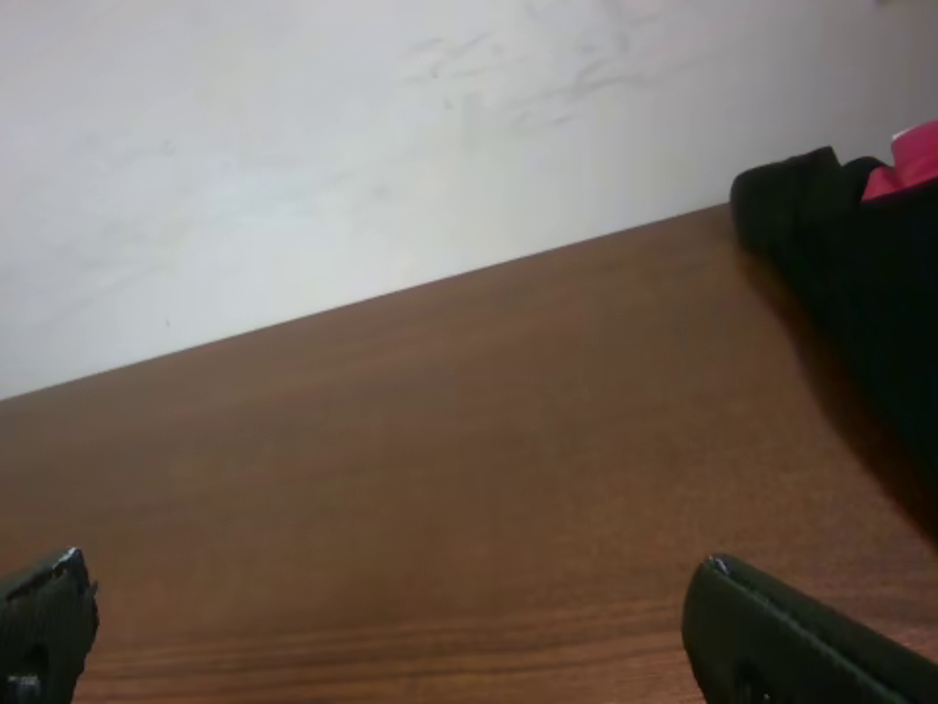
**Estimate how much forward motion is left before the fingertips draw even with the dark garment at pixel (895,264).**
11.2 in

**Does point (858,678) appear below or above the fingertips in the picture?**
below

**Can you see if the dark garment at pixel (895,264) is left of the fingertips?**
no

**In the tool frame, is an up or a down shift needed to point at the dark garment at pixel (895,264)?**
down

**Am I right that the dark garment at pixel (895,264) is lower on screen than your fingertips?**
no

